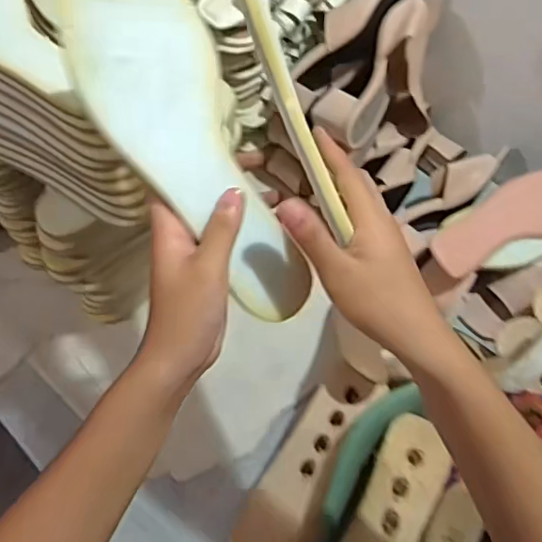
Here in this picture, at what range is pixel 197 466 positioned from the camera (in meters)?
0.631

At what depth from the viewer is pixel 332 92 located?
2.197ft

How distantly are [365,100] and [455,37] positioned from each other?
0.196m

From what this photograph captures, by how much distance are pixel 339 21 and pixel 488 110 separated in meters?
0.259

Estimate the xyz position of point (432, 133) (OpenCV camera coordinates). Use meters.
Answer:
(0.237, -0.211, 0.827)

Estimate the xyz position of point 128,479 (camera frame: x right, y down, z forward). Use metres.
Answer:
(-0.085, 0.116, 0.358)

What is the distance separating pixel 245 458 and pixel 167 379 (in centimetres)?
33.1

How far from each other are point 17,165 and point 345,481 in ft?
1.380

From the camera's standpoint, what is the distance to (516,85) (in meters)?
0.735

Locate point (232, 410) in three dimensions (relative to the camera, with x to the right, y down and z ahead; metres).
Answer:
(-0.044, 0.142, 0.664)

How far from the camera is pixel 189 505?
0.615 m

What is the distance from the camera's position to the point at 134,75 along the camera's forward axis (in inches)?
12.31

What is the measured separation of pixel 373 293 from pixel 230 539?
0.379 meters

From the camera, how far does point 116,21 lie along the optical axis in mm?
301

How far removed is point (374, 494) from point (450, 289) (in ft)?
0.858

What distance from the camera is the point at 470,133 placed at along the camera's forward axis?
0.810 metres

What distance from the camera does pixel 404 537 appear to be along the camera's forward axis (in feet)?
1.786

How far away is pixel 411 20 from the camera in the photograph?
0.645 metres
